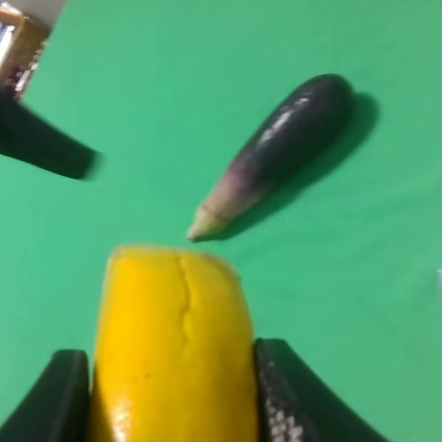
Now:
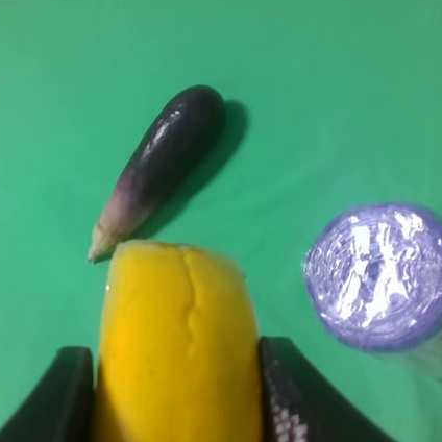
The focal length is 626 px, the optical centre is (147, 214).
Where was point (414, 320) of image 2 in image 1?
out of view
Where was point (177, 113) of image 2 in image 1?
[304, 100]
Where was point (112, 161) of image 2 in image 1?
[224, 142]
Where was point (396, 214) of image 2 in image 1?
out of view
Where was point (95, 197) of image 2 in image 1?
[202, 177]
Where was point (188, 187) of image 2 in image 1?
[303, 177]
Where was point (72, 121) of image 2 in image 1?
[187, 98]
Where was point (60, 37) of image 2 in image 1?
[185, 13]
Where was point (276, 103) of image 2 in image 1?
[413, 101]
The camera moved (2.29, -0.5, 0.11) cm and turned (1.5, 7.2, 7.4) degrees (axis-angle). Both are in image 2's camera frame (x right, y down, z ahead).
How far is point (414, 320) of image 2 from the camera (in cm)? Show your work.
Match in image 1: out of view, so can't triangulate
Depth ~ 24.1 cm
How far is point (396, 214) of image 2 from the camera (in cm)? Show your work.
Match in image 1: out of view, so can't triangulate
Depth ~ 25.8 cm
